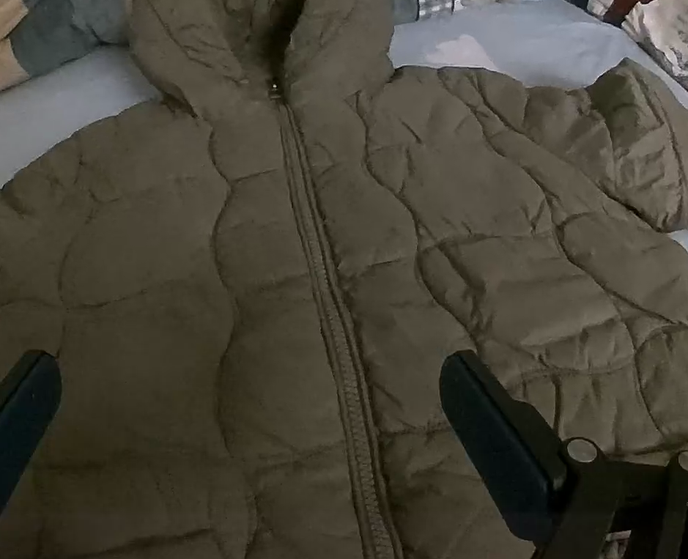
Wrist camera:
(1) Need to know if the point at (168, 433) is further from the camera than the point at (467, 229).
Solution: No
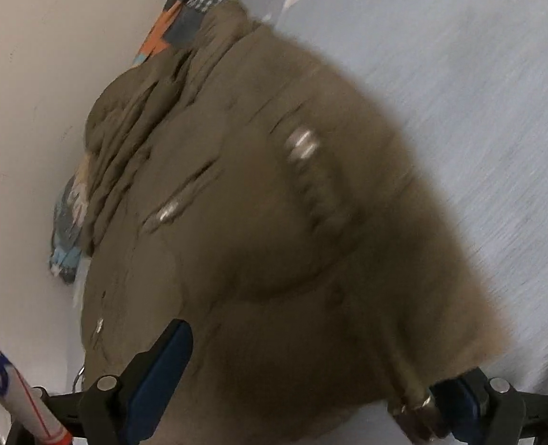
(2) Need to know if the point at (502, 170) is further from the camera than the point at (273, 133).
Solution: No
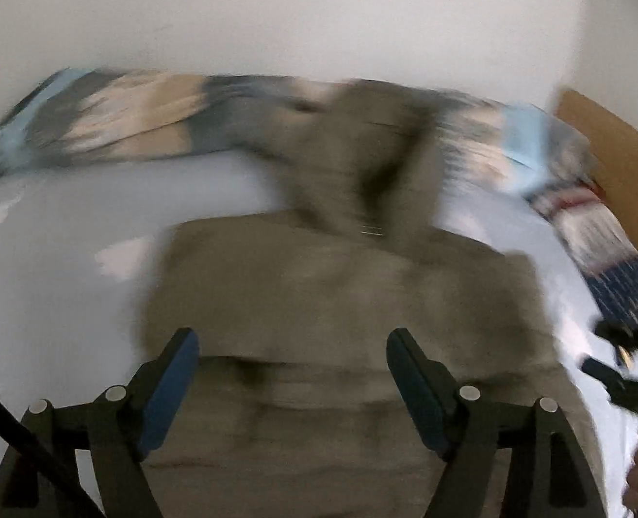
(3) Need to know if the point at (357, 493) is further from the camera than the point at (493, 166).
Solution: No
